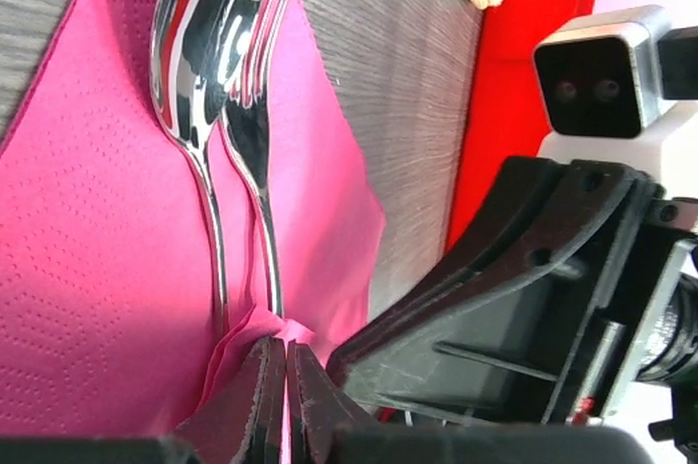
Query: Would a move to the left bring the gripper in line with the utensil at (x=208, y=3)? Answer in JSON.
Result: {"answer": true}
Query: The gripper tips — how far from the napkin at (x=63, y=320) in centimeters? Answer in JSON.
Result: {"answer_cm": 6.8}
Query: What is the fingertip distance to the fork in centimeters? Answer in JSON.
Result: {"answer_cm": 6.5}
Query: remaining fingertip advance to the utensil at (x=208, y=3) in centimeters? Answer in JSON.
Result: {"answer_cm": 2.4}
